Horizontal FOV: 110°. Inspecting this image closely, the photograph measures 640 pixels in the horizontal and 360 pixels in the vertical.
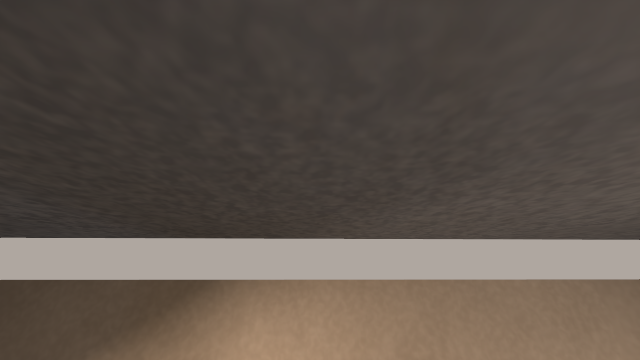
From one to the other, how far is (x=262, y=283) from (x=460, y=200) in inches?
55.48

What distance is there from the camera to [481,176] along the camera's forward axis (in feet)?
2.583

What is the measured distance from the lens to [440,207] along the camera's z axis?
1.095 metres

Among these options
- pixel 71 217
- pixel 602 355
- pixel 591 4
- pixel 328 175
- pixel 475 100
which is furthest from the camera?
pixel 602 355

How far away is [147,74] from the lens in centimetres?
40.8

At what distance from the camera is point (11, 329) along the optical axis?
1.505 meters

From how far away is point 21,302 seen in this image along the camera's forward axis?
1.573 meters

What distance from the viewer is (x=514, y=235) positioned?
5.570ft

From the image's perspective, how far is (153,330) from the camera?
4.987 feet

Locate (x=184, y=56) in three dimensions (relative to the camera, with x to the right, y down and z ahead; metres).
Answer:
(-0.227, -0.207, 0.376)

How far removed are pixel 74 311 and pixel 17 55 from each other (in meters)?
2.021

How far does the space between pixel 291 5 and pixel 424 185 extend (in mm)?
748

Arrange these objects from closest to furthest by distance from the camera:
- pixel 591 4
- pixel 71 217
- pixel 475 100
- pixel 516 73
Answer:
1. pixel 591 4
2. pixel 516 73
3. pixel 475 100
4. pixel 71 217

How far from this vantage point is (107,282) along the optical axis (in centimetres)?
163.9

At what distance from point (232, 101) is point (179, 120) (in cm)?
15.5

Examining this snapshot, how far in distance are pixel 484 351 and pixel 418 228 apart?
0.946 m

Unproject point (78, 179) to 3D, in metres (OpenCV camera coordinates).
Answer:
(-0.866, -0.002, 0.806)

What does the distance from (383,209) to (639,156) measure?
0.808m

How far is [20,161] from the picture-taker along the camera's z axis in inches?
27.16

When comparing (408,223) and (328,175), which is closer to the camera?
(328,175)

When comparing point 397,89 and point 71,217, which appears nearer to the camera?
point 397,89

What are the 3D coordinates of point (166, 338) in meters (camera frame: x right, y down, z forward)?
(-1.026, 1.060, 1.503)

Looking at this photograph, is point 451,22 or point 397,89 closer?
point 451,22
